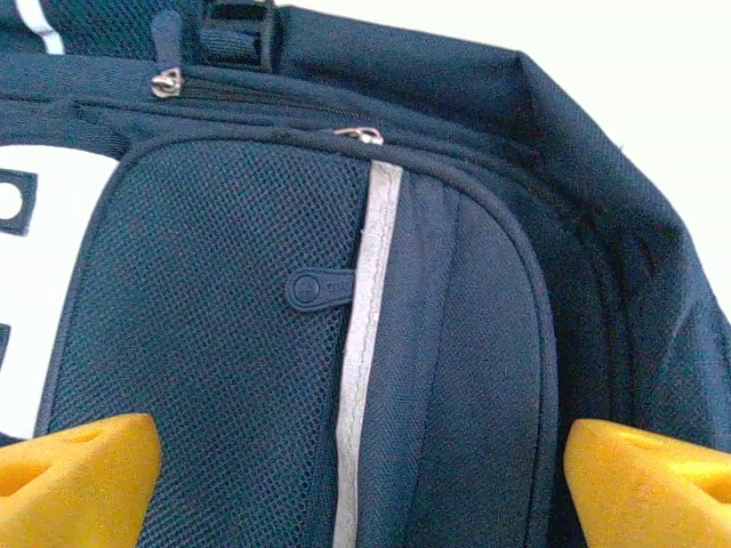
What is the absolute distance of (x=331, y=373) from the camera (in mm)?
131

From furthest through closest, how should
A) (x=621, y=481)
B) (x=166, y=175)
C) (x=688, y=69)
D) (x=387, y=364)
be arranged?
(x=688, y=69)
(x=166, y=175)
(x=387, y=364)
(x=621, y=481)

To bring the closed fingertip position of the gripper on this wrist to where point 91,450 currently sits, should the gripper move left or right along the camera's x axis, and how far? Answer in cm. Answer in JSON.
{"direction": "left", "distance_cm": 4.6}

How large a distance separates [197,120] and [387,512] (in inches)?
5.95

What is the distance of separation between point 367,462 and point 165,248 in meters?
0.10

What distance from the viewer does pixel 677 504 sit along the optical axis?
0.06 meters

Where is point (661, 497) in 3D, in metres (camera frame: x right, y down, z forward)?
(0.045, 0.033, 0.066)

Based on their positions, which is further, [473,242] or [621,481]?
[473,242]

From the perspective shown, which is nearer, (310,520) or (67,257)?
(310,520)

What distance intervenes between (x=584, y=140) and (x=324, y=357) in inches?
3.73

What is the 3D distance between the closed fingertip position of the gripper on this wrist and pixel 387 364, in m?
0.03

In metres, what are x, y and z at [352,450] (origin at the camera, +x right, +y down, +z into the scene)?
(-0.002, 0.047, 0.122)

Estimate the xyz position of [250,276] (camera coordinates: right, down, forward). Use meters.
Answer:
(-0.034, 0.000, 0.144)

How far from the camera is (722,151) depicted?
0.18 metres

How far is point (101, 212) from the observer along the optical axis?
15.9 centimetres

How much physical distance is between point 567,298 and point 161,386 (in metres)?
0.13

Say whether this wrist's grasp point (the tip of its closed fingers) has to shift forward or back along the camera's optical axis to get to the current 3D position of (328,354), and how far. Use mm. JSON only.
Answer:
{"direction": "forward", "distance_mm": 38}

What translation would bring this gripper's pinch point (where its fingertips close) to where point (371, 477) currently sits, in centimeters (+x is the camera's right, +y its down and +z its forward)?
(0.3, 2.0, 2.7)

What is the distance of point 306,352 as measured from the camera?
134 mm

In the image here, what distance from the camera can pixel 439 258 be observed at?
131 millimetres

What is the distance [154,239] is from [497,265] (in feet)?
0.38

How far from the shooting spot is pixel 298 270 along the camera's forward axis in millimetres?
136

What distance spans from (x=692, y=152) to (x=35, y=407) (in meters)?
0.27

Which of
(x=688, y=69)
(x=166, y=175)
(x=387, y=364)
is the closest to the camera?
(x=387, y=364)

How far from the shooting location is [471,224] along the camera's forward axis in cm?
13.2

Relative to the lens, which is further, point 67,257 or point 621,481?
point 67,257

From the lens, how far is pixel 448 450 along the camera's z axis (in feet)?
0.40
